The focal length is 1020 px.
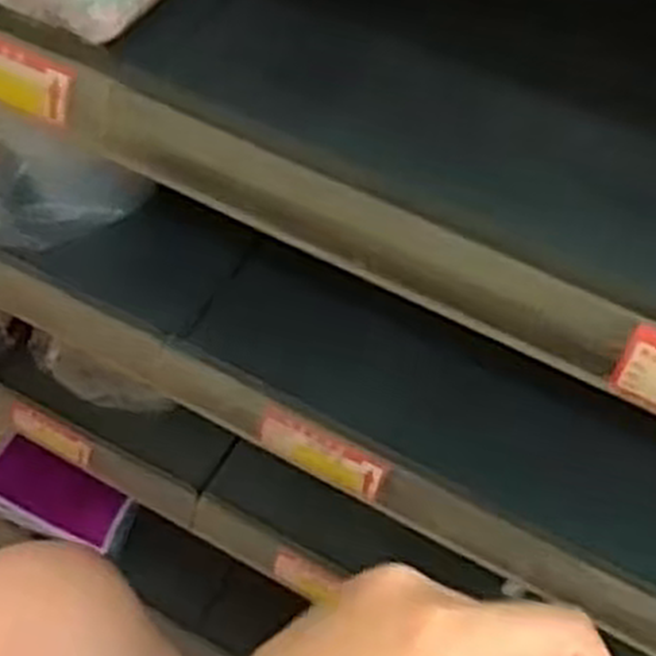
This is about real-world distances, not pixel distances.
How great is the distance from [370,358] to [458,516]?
138 mm

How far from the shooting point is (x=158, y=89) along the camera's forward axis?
524 mm

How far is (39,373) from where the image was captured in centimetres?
102.8

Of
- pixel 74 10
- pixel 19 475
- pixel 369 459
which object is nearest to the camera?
pixel 74 10

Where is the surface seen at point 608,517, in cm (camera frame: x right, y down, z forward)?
(20.5, 13.9, 76.2)

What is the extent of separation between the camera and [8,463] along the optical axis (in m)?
1.163

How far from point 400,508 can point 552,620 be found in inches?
16.12

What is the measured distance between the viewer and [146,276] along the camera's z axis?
820 millimetres

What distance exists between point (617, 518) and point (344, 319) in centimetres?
24.7

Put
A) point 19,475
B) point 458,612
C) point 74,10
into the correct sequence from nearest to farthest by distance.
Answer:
point 458,612 → point 74,10 → point 19,475

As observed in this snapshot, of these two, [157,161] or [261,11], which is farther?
[261,11]

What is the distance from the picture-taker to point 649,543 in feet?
2.482

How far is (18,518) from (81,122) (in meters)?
0.720

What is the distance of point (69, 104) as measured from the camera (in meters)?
0.541

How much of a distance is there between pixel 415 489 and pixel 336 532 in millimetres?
264

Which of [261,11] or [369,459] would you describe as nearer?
[261,11]

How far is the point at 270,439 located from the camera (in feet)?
2.356

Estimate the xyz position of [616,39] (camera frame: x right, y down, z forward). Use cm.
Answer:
(17.1, -17.1, 60.6)

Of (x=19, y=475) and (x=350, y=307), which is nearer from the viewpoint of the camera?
(x=350, y=307)

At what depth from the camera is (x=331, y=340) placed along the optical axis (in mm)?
761

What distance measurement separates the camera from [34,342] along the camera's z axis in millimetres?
1021

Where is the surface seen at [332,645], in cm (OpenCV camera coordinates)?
(0.1, 8.8, 28.6)

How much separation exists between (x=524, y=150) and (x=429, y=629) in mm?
320
